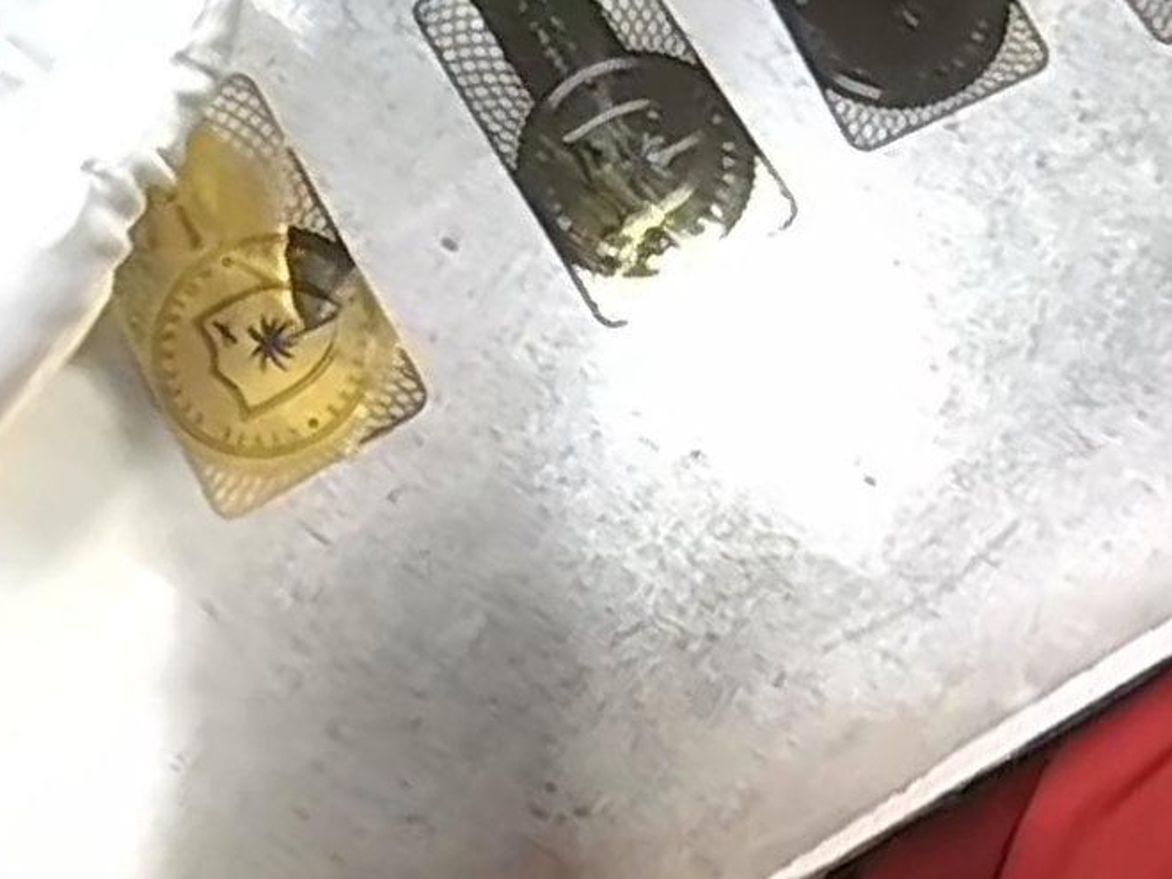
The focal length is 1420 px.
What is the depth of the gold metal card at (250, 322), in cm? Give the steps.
Edge pixels: (219, 88), (406, 421)
Physical size ≈ 8.0 cm
Size in the image = sqrt((406 - 219)^2 + (421 - 88)^2) = 382 px
Depth = focal length * physical size / size in the image = 1420 * 8.0 / 382 = 29.7 cm
